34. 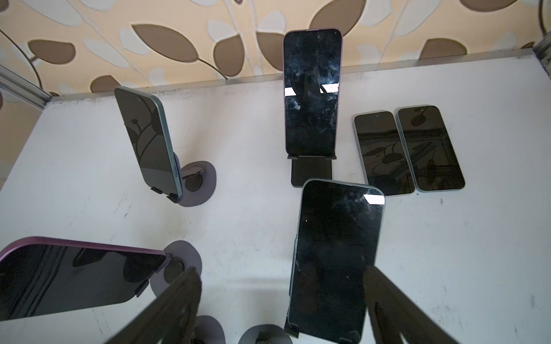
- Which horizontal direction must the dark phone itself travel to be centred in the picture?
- Left
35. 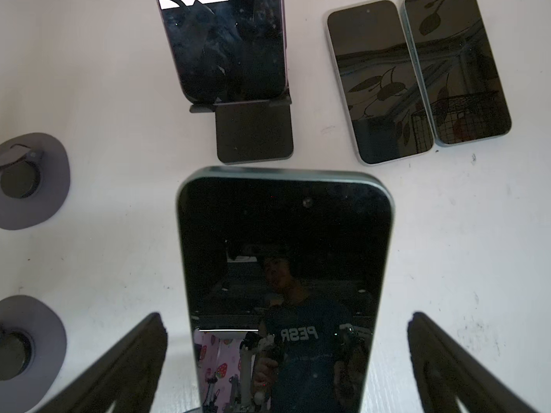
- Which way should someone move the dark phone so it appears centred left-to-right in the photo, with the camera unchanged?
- Left
